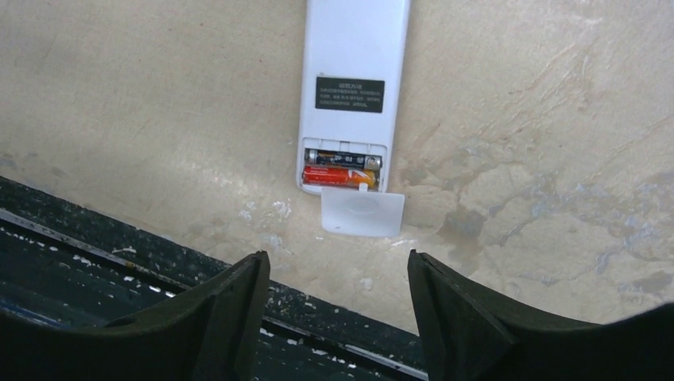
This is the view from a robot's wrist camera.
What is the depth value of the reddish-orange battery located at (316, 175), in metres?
0.204 m
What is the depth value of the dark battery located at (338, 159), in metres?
0.201 m
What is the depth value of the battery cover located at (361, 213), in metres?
0.209 m
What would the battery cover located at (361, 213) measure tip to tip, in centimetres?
4.8 cm
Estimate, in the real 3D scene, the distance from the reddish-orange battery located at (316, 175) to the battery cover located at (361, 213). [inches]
1.4 in
